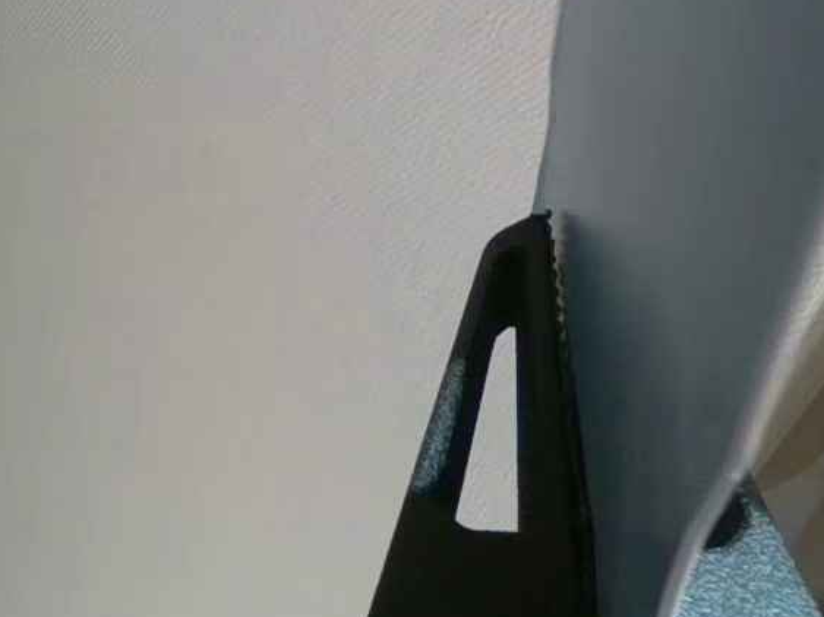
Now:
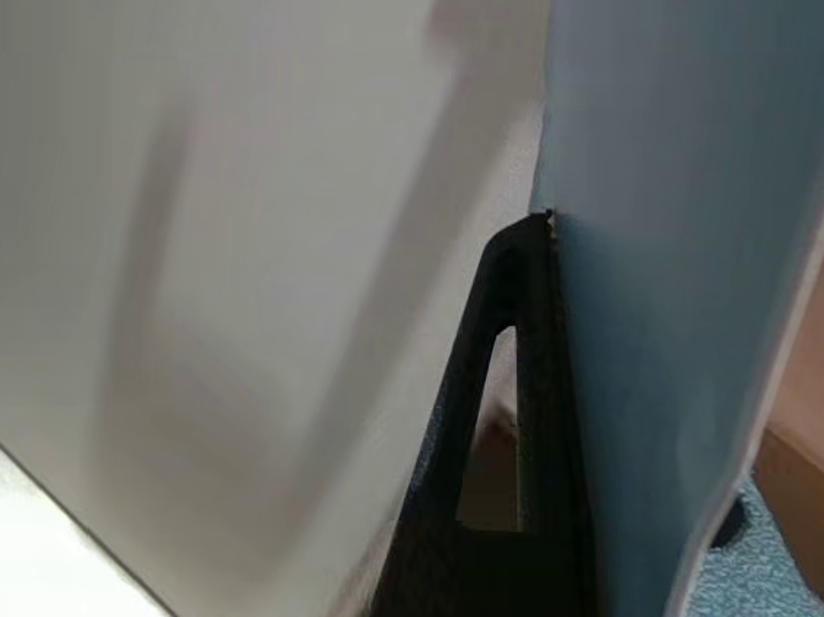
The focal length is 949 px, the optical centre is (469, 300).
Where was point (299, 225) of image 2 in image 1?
out of view
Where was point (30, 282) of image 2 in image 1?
out of view
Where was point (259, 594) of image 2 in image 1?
out of view
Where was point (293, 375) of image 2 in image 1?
out of view
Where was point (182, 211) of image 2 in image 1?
out of view
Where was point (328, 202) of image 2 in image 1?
out of view
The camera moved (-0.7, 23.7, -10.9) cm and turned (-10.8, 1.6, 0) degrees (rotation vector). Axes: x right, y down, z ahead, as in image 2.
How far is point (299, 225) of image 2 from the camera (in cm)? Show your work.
Same point in image 1: out of view, so can't triangulate
Estimated depth ≈ 51.0 cm
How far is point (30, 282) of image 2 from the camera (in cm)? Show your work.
Same point in image 1: out of view, so can't triangulate
Estimated depth ≈ 71.2 cm
